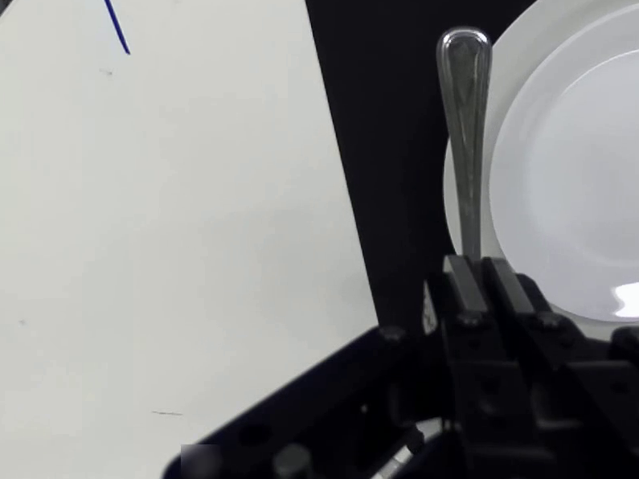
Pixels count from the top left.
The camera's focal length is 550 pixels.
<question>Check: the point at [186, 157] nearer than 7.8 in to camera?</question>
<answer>no</answer>
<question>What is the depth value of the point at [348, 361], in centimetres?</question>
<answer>11.2 cm</answer>
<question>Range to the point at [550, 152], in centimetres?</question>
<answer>31.5 cm</answer>
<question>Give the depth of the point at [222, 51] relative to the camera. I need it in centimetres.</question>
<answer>31.2 cm</answer>
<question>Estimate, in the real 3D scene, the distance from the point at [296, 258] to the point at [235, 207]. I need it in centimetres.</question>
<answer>5.1 cm</answer>
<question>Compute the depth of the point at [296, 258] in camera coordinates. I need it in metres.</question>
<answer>0.359 m</answer>
